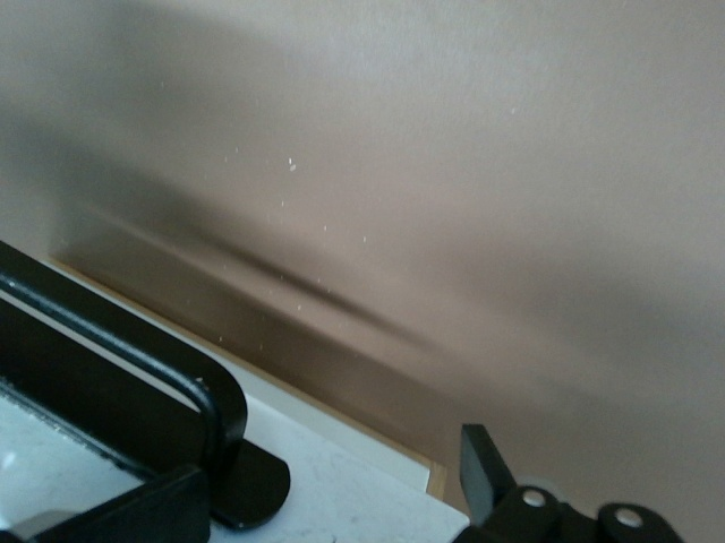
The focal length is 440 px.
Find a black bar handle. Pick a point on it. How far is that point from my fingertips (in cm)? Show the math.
Where the fingertips would meet: at (336, 432), depth ≈ 16.4 cm
Black bar handle: at (102, 321), depth ≈ 13.8 cm
Forward = object depth - fingertip depth = 13.8 - 16.4 = -2.6 cm
Right of the fingertips ≈ -7.3 cm
Down from the fingertips ≈ -4.4 cm
Straight-line distance = √(forward² + right² + down²) = √((-2.6)² + (-7.3)² + (-4.4)²) = 8.9 cm
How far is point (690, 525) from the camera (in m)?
0.250
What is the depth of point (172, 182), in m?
0.287
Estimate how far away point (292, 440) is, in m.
0.181
